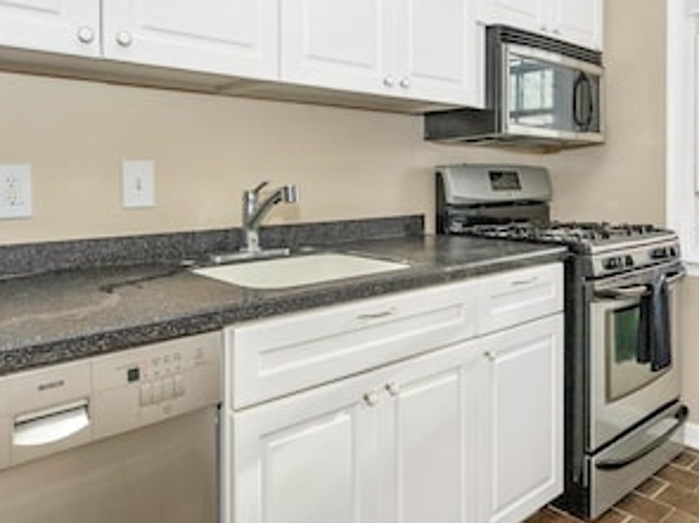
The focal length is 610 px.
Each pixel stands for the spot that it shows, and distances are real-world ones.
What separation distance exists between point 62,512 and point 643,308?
6.81 feet

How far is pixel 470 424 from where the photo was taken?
1880 mm

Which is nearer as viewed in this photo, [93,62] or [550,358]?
[93,62]

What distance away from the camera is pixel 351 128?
7.46 ft

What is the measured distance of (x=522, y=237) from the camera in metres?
2.37

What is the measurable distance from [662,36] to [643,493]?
6.38 feet

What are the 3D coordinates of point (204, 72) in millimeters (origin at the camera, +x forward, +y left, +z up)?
(1519, 374, 500)

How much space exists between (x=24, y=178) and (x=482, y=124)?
5.21 ft

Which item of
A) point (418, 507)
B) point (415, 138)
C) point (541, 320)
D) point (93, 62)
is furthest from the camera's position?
point (415, 138)

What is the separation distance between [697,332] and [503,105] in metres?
1.42

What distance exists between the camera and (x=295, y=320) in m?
1.38

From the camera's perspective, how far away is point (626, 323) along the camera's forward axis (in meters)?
2.38

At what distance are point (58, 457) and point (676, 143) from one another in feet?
8.84

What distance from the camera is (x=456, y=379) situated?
1812 millimetres

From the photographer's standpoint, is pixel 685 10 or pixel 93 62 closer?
pixel 93 62

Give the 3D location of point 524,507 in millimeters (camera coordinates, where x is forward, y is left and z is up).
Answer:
(2131, -566, -763)

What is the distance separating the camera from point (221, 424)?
51.8 inches

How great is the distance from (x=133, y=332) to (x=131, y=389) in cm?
10

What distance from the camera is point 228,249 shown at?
195 centimetres

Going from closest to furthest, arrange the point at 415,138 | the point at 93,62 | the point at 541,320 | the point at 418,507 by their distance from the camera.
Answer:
1. the point at 93,62
2. the point at 418,507
3. the point at 541,320
4. the point at 415,138

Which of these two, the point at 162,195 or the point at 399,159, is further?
the point at 399,159

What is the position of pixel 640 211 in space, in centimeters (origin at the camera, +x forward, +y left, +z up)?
(287, -137, 26)

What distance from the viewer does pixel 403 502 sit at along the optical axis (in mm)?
1713
